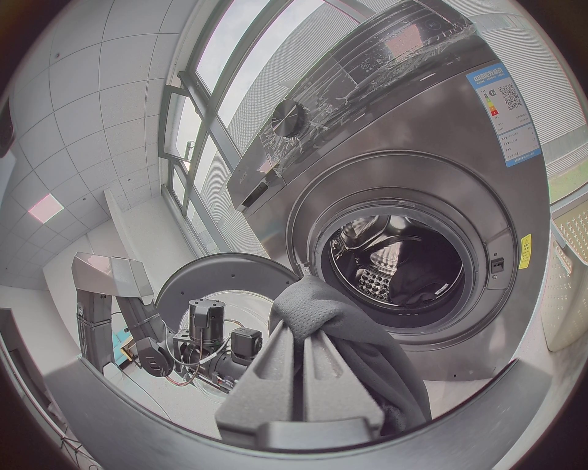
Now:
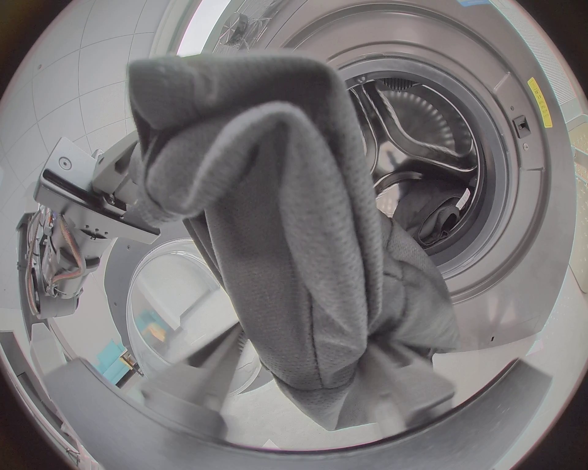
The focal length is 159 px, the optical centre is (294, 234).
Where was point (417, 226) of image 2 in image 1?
[407, 295]
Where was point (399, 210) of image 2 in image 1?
[397, 275]
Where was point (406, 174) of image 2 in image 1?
[410, 236]
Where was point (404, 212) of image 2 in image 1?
[400, 278]
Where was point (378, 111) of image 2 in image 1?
hidden
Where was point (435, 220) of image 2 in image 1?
[418, 297]
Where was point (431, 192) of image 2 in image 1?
[424, 268]
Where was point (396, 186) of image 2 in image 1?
[400, 244]
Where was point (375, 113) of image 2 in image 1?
hidden
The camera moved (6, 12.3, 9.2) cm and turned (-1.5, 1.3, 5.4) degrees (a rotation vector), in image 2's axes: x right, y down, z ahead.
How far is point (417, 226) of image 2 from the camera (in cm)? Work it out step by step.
Match in image 1: (407, 295)
Lens distortion: too large to triangulate
Depth ≈ 22.9 cm
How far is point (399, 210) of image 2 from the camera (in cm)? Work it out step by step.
Match in image 1: (397, 275)
Lens distortion: too large to triangulate
Depth ≈ 29.4 cm
